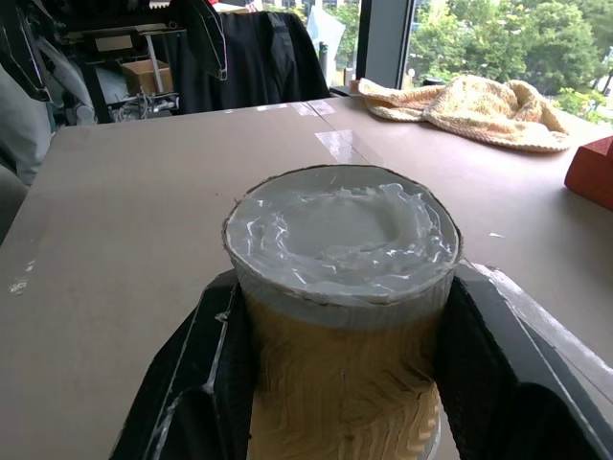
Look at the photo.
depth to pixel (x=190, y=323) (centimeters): 7.0
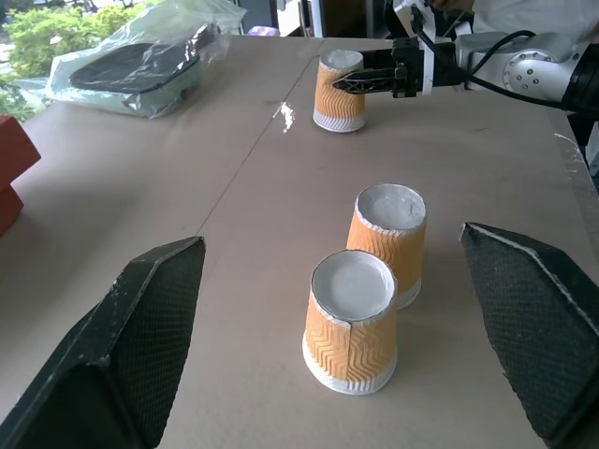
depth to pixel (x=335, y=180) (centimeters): 42.6
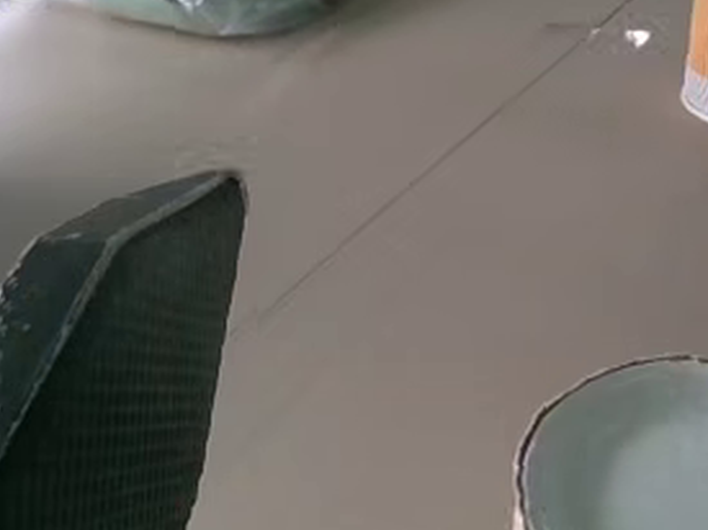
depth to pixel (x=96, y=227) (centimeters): 8.2
